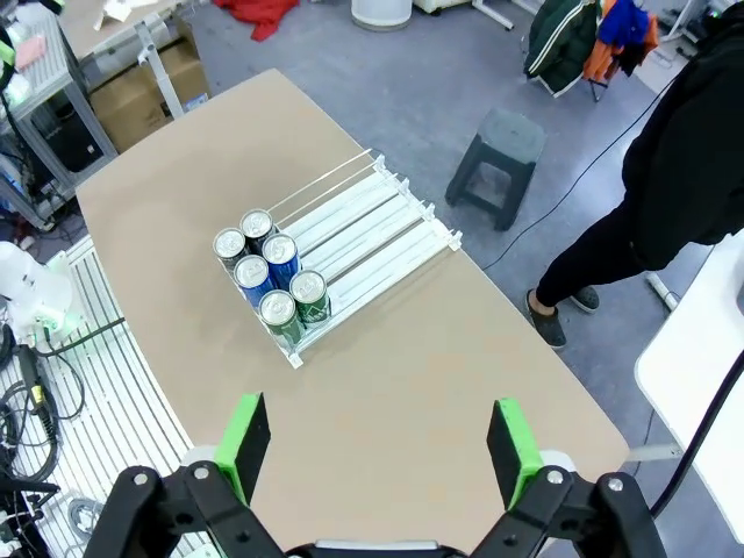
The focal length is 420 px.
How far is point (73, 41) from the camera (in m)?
1.195
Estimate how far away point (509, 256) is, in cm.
180.1
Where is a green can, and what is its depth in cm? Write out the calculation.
Pixel: (308, 290)
Endpoints: (296, 303), (327, 291)
Span in pixels = √((327 − 296)² + (303 − 291)²) = 33 px
Physical span ≈ 4.6 cm
Distance = focal length × physical span / span in pixels = 420 × 4.6 / 33 = 58.5 cm
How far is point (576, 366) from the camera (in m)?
1.619
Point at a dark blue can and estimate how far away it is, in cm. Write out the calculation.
Pixel: (254, 281)
Endpoints: (242, 258), (265, 293)
Span in pixels = √((265 − 242)² + (293 − 258)²) = 42 px
Physical span ≈ 6.2 cm
Distance = focal length × physical span / span in pixels = 420 × 6.2 / 42 = 62.0 cm
